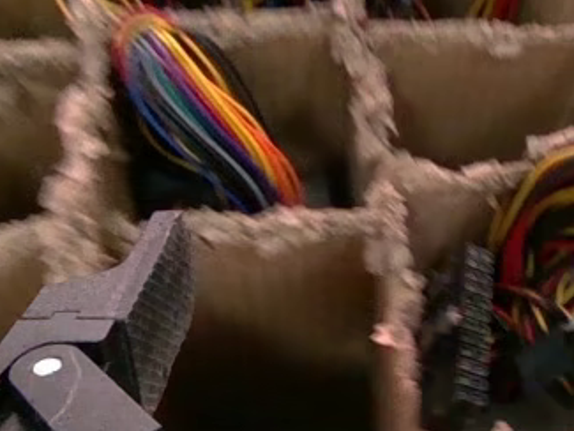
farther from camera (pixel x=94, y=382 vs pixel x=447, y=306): Pixel x=447, y=306.
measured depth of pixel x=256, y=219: 24.5 cm.
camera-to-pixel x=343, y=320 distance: 30.1 cm.
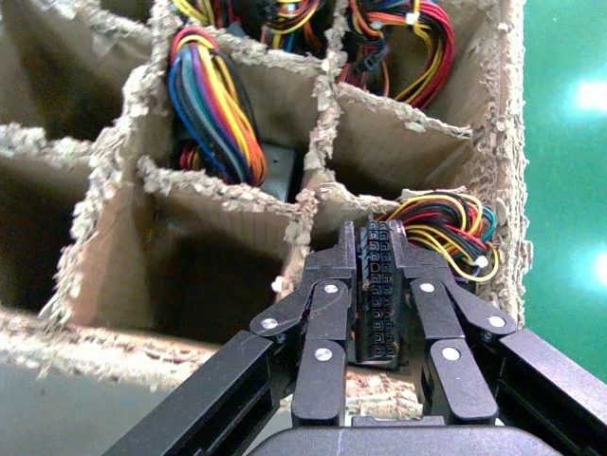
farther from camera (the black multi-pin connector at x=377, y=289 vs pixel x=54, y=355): Pixel x=54, y=355.
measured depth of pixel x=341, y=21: 26.2 cm.
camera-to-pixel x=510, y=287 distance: 19.6 cm.
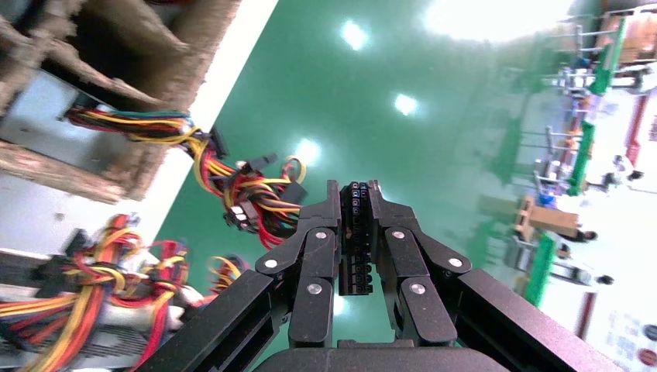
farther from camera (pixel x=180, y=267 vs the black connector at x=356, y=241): Pixel x=180, y=267.
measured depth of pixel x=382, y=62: 185.9 cm.
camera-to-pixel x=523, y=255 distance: 409.9 cm.
